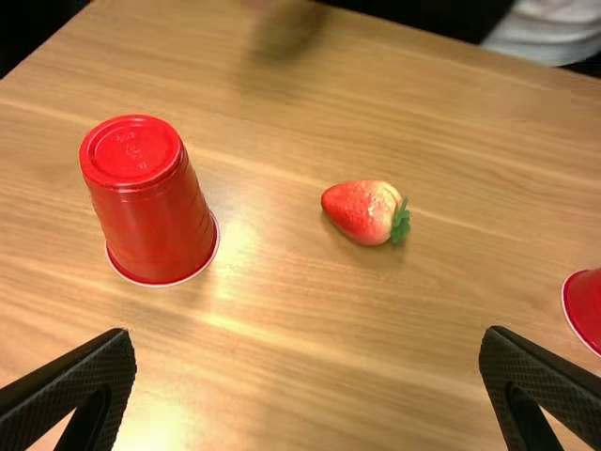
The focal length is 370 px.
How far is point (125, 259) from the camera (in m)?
0.28
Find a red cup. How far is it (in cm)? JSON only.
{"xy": [157, 221], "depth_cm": 24.7}
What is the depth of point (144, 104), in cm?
40.4
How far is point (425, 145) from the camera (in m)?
0.43
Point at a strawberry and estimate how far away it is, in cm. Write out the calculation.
Location: (366, 209)
Opposite edges: (326, 212), (408, 212)
Size in pixels = 408 - 326 = 82 px
Physical size: about 7.3 cm
Depth = focal length * physical size / size in pixels = 370 * 7.3 / 82 = 32.9 cm
